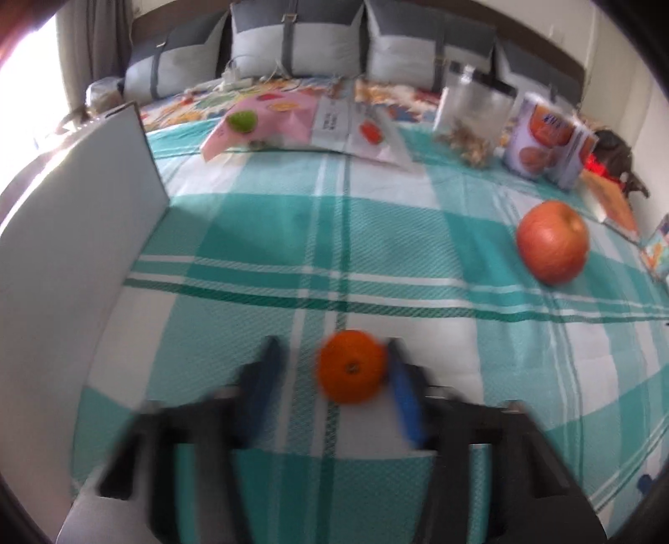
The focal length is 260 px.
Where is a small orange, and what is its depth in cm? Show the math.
Position in the image: (351, 359)
Edges: (317, 366), (386, 366)
Span in pixels = 386 − 317 = 69 px
Real span ≈ 3.0 cm
Depth = focal length × real span ÷ span in pixels = 260 × 3.0 ÷ 69 = 11.3 cm
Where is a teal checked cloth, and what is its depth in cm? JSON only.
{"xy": [298, 246], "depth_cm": 16.4}
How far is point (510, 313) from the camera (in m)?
0.140
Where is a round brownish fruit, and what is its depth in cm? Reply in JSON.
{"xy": [551, 237], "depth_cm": 13.3}
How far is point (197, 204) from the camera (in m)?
0.188
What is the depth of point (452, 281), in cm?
15.3
